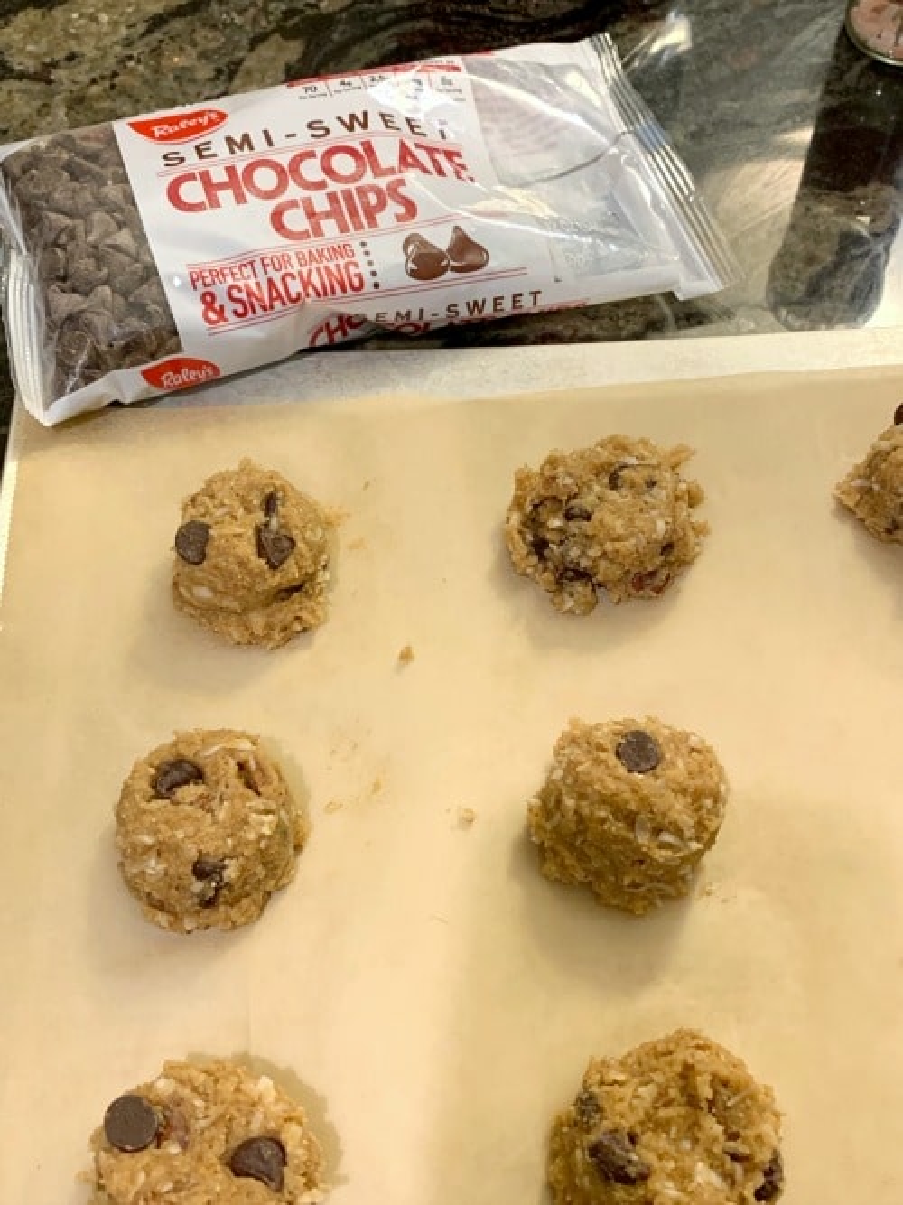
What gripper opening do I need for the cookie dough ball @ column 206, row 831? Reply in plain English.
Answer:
From the image, the width of the cookie dough ball @ column 206, row 831 is estimated at 4.8 centimetres.
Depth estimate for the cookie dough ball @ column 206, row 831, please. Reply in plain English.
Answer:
The cookie dough ball @ column 206, row 831 lies at roughly 44.4 centimetres from the camera.
